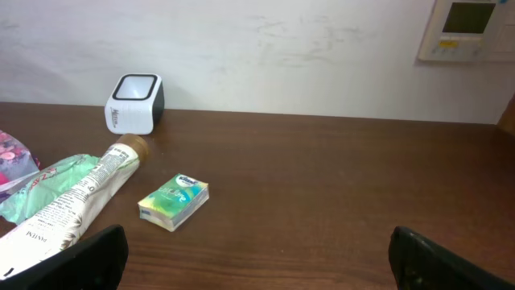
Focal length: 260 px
Facing the same way as the lens, would the white tube be off to your right or left?

Left

If the robot kept only the right half of the image, would the white barcode scanner still be visible?

No

If the photo were read like a map with north at the top, which of the white barcode scanner or the white tube would be further north?

The white barcode scanner

If the picture were rotated 270 degrees clockwise, would the green tissue pack appear above or below the white tube?

Above

Does the green tissue pack come after or before the image centre in a right-to-left scan?

After

If they were matching objects, which would take up more pixels in this wrist-camera shot, the white tube or the white barcode scanner?

The white tube

